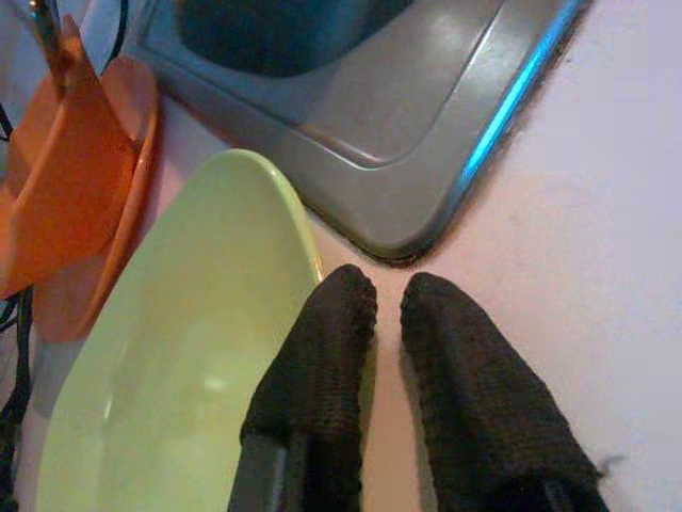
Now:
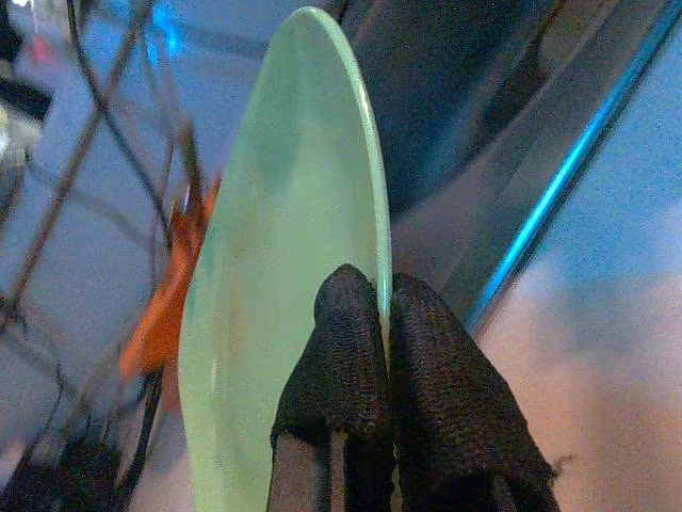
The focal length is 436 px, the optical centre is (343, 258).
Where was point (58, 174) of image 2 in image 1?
out of view
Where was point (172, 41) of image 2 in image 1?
out of view
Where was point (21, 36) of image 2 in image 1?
out of view
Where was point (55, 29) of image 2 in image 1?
out of view
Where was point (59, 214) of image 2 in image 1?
out of view
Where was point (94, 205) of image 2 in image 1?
out of view
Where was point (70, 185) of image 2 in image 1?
out of view
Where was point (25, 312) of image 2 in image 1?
out of view
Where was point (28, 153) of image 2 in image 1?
out of view
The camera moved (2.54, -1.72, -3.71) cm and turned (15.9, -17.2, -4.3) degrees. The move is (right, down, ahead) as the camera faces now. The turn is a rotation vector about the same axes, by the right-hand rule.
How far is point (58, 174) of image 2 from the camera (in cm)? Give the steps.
Match in image 1: out of view, so can't triangulate
Estimated depth ≈ 48.9 cm
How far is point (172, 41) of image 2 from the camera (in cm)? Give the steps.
Match in image 1: out of view, so can't triangulate
Estimated depth ≈ 47.8 cm
